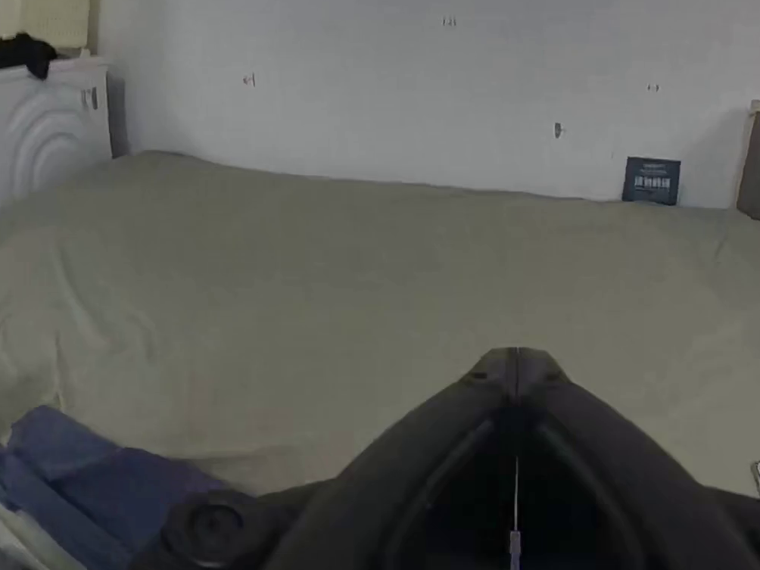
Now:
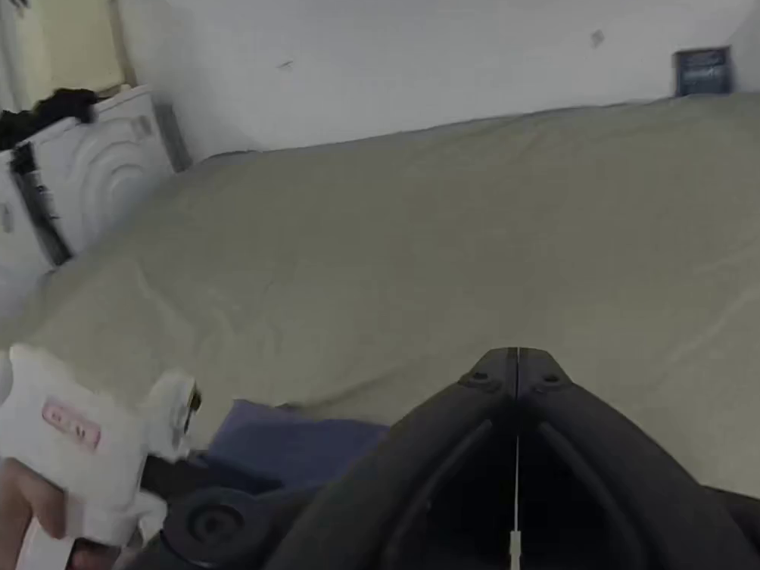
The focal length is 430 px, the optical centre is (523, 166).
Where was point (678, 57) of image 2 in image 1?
[631, 162]
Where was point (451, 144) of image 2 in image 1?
[396, 205]
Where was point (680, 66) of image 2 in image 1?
[631, 172]
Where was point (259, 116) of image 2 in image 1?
[209, 122]
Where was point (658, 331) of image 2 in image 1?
hidden
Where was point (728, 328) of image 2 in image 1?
hidden
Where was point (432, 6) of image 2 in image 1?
[406, 61]
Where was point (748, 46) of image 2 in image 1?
[699, 164]
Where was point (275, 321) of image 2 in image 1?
[195, 353]
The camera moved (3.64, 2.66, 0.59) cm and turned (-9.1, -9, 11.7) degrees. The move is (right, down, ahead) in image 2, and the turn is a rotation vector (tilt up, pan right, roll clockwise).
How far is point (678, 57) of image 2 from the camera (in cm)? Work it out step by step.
Same point in image 1: (631, 162)
Lens distortion: too large to triangulate
Depth ≈ 118.4 cm
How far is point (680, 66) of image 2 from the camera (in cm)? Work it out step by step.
Same point in image 1: (631, 172)
Lens distortion: too large to triangulate
Depth ≈ 118.9 cm
